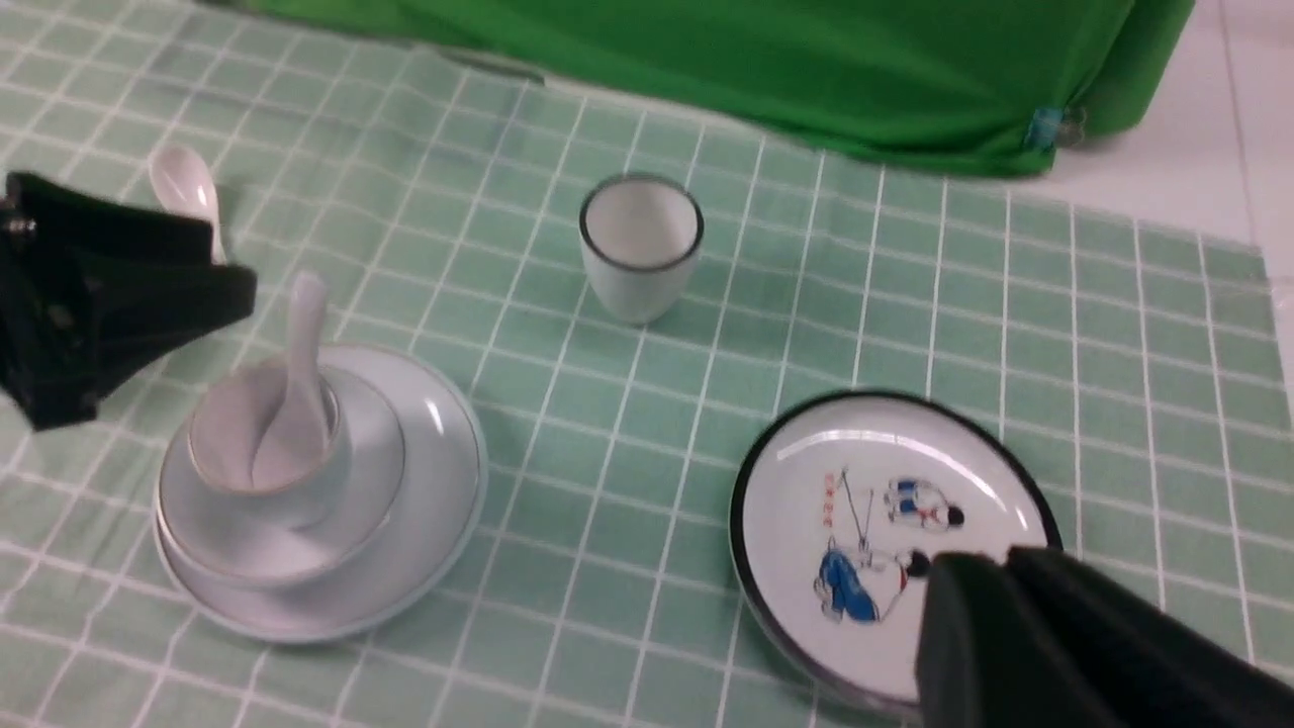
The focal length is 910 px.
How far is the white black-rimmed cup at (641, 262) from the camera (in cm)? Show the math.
Physical size ≈ 9.6 cm
Endpoints: (641, 173), (641, 324)
Apparent size = 324 − 173 = 151 px
Distance from the camera = focal length × physical size ÷ apparent size = 910 × 9.6 ÷ 151 = 57.9 cm
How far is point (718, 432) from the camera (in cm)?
58.1
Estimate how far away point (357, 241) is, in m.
0.633
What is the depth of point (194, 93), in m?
0.699
